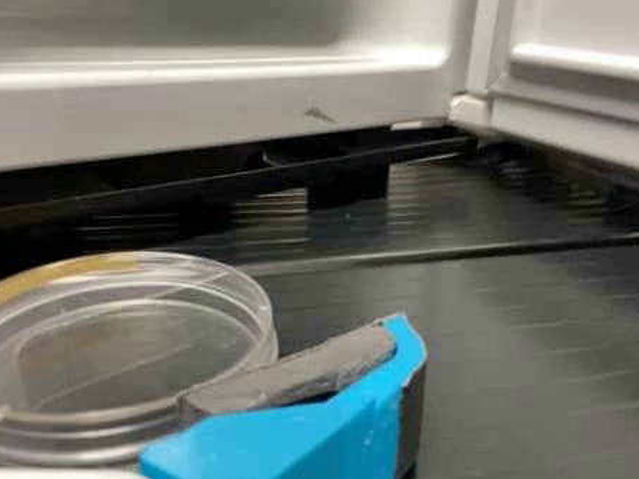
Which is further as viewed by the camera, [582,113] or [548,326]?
[582,113]

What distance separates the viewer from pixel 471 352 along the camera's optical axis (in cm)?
21.7

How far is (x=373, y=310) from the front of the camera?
0.799 feet

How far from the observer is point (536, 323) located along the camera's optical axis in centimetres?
23.6

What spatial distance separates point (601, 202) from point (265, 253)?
203 mm

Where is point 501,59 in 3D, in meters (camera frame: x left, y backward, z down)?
(-0.103, -0.371, -0.102)

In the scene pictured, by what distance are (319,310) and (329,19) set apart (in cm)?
29.4

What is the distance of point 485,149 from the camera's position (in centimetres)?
45.2

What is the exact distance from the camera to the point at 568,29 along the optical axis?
0.332m

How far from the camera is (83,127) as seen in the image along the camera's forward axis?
258 millimetres

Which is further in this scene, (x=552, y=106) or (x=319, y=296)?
(x=552, y=106)

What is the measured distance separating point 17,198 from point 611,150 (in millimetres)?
273

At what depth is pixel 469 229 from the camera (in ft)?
1.080

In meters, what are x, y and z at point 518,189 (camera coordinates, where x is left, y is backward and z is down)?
(-0.121, -0.392, -0.030)

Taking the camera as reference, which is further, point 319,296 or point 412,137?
point 412,137

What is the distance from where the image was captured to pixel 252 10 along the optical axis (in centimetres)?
54.1

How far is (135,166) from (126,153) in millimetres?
19

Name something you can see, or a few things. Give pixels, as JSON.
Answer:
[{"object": "single petri dish", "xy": [105, 349]}]
